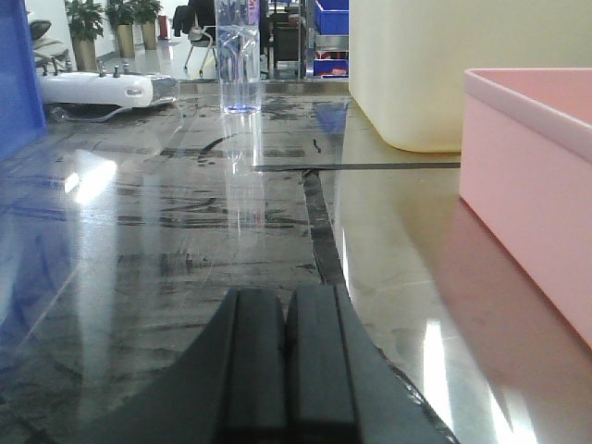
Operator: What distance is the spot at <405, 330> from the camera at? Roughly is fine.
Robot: Roughly 24 cm.
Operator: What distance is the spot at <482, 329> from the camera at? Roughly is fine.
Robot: Roughly 24 cm.
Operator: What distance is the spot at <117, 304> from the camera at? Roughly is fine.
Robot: Roughly 25 cm.
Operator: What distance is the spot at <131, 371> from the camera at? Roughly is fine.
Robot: Roughly 21 cm.
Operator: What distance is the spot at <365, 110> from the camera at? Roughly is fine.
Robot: Roughly 62 cm.
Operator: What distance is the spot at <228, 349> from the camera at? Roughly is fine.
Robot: Roughly 8 cm.
